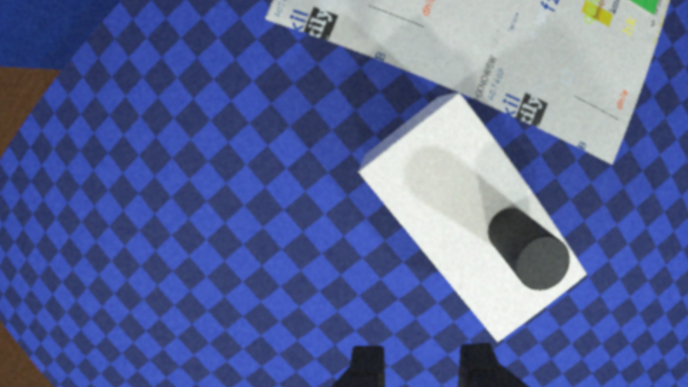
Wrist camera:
closer to camera (the box @ (458, 207) vs the cylinder @ (528, 249)): The cylinder.
the spot at (457, 307) observed depth: 35.7 cm.
line length the spot at (156, 157) to the box @ (458, 207): 24.6 cm.
true distance the cylinder @ (528, 249) to the spot at (306, 319): 22.8 cm.
the spot at (307, 176) z distance from camera: 34.7 cm.
the spot at (675, 57) distance from the spot at (33, 37): 97.2 cm.
depth of the spot at (33, 37): 69.8 cm.
depth reading for the spot at (156, 157): 35.5 cm.
